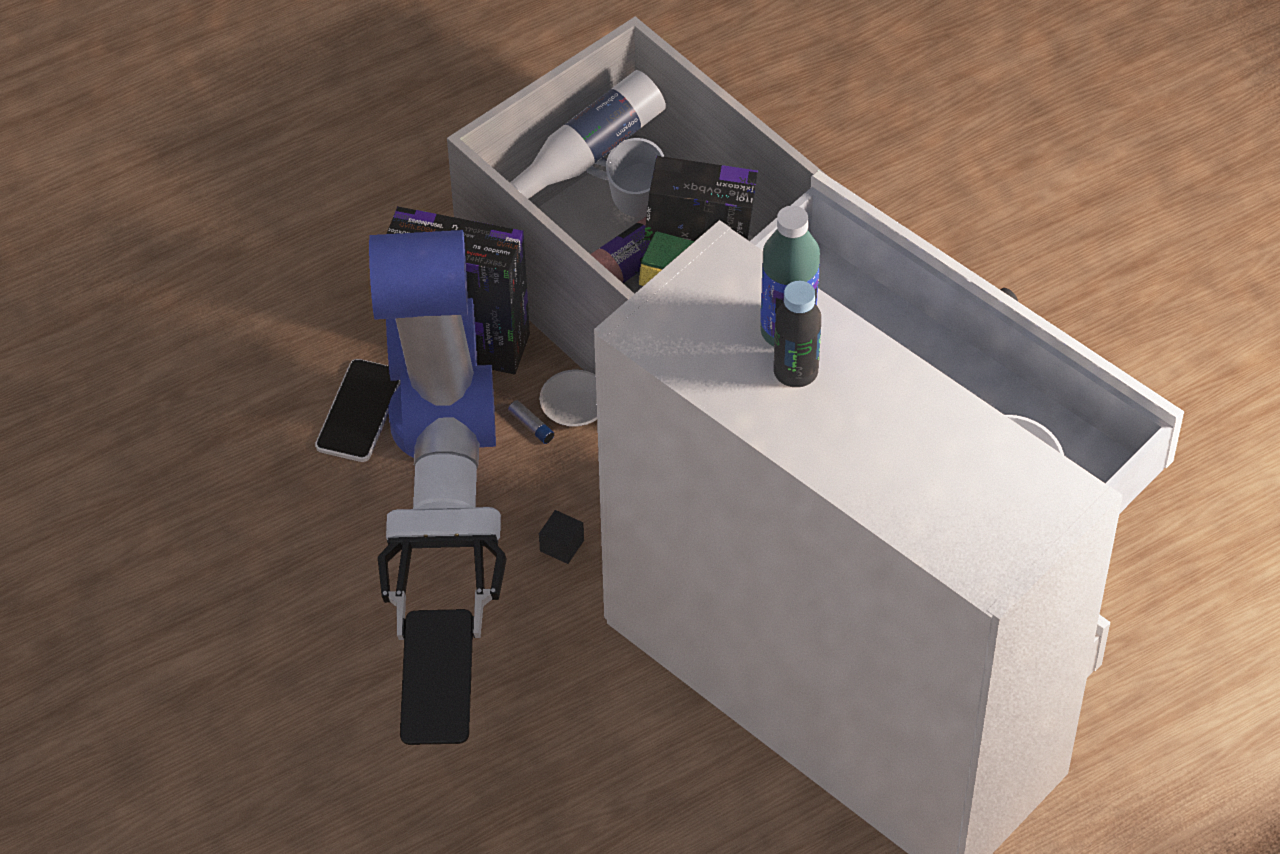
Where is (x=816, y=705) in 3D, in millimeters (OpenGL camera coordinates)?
(189, -299, -3405)

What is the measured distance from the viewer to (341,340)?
12.812 feet

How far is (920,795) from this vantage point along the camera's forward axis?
336.5cm

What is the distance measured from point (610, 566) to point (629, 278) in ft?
1.678

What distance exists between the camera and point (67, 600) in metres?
3.684

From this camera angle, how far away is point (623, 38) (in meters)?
3.914

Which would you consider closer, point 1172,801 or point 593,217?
point 1172,801

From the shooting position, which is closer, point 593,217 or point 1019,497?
point 1019,497

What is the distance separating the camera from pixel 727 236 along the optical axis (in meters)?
3.296

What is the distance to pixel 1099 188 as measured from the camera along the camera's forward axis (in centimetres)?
403.7

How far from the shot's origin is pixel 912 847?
11.350 ft

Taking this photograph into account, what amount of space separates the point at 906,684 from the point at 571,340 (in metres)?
0.808

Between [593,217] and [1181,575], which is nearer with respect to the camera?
[1181,575]

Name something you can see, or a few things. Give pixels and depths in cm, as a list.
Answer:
- phone [436, 677]: 337.3 cm
- bottle [786, 264]: 310.5 cm

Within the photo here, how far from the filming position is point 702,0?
4239 mm

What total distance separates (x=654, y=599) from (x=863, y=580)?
0.429 metres

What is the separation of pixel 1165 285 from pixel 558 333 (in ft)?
2.487

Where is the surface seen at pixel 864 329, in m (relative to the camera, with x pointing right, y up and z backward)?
(0.228, 0.099, -3.222)
